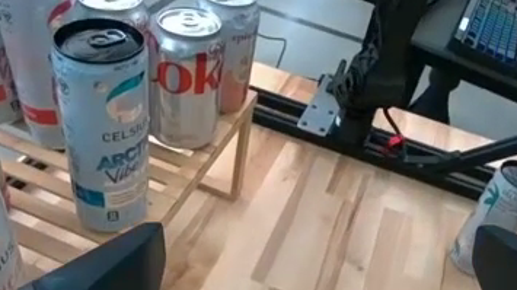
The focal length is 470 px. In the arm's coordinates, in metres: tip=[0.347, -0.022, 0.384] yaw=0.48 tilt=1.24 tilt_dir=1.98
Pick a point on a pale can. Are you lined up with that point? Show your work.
Pale can: pixel (101, 54)
Where the gripper would land if lowered vertically: below the image
Offset right in the image ≈ -0.106 m
Offset up in the image ≈ 0.185 m
Image right, in the arm's axes = (cos(yaw), sin(yaw)) = (cos(0.48), sin(0.48)) = (0.887, 0.462)
Image up, in the arm's axes = (-sin(yaw), cos(yaw)) = (-0.462, 0.887)
Move = offset right × image right + offset up × image up = -0.106 × (0.887, 0.462) + 0.185 × (-0.462, 0.887) = (-0.179, 0.115) m
Goal = tip + move = (0.347, -0.022) + (-0.179, 0.115) = (0.168, 0.093) m
Distance to move = √((-0.179)² + 0.115²) = 0.213 m
Lined up (within 0.02 m)? 0.213 ≥ 0.02, so no
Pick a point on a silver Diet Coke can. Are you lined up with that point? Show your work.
Silver Diet Coke can: pixel (188, 26)
Where the gripper would land if lowered vertically: below the image
Offset right in the image ≈ -0.068 m
Offset up in the image ≈ 0.299 m
Image right, in the arm's axes = (cos(yaw), sin(yaw)) = (cos(0.48), sin(0.48)) = (0.887, 0.462)
Image up, in the arm's axes = (-sin(yaw), cos(yaw)) = (-0.462, 0.887)
Move = offset right × image right + offset up × image up = -0.068 × (0.887, 0.462) + 0.299 × (-0.462, 0.887) = (-0.198, 0.234) m
Goal = tip + move = (0.347, -0.022) + (-0.198, 0.234) = (0.149, 0.212) m
Distance to move = √((-0.198)² + 0.234²) = 0.307 m
Lined up (within 0.02 m)? 0.307 ≥ 0.02, so no
